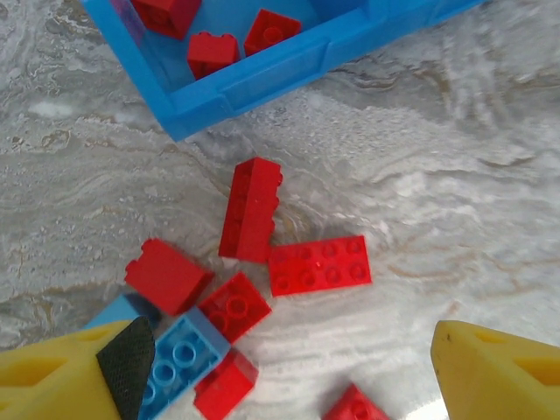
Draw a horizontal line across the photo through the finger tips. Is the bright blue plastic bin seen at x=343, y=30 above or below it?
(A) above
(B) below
A
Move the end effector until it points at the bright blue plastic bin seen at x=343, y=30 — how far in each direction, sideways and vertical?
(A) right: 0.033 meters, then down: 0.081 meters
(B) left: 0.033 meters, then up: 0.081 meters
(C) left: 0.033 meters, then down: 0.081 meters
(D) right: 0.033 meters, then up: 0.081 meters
D
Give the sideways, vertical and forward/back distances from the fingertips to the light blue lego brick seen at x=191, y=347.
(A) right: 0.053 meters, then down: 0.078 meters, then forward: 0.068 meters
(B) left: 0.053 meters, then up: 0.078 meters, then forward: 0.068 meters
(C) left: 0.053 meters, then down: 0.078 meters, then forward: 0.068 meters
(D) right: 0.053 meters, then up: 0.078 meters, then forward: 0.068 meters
C
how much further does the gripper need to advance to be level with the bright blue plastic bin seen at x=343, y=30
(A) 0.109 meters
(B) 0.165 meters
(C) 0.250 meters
B
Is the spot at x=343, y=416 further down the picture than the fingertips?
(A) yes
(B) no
A
